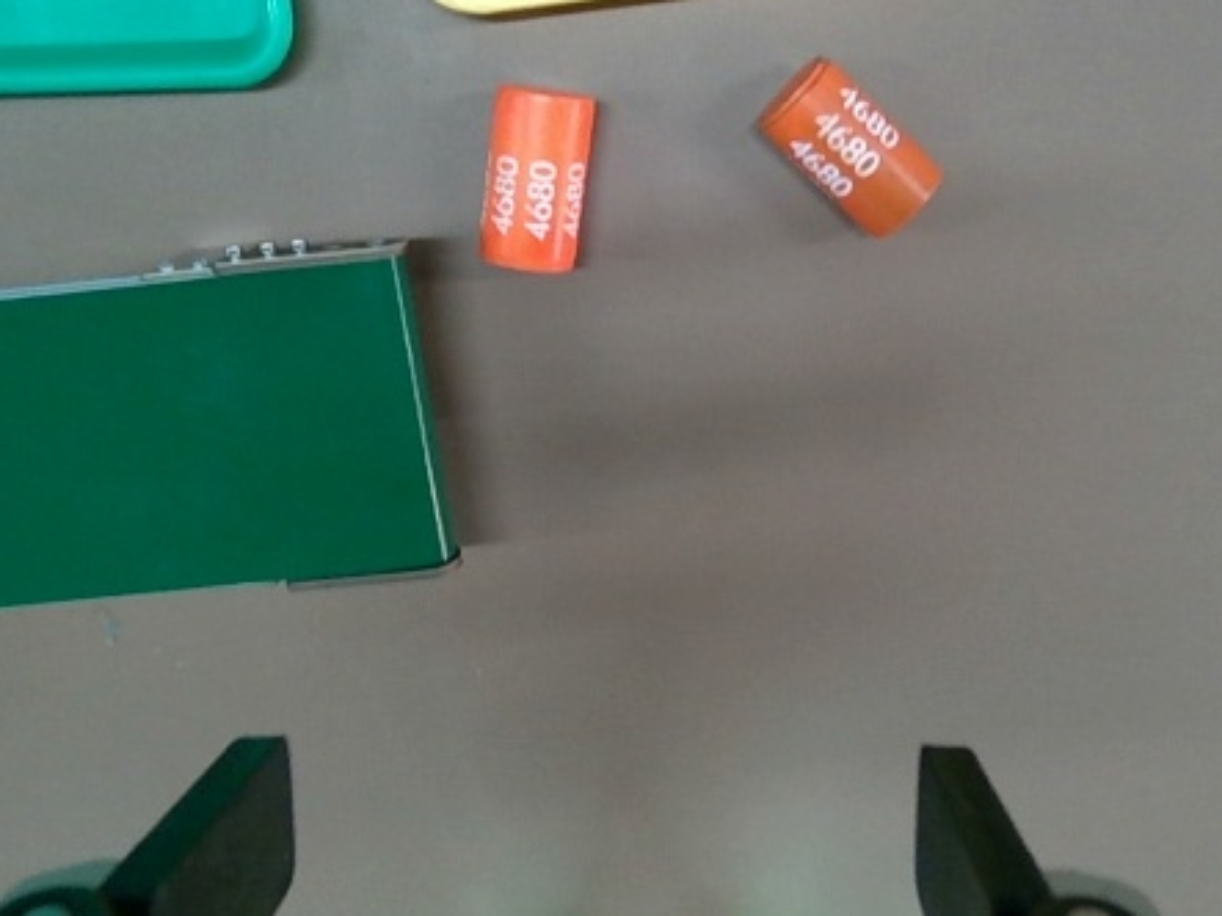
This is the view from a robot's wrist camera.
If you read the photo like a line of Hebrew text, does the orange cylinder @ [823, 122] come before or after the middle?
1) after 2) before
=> 2) before
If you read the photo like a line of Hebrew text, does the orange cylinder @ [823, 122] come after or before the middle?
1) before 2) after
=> 1) before
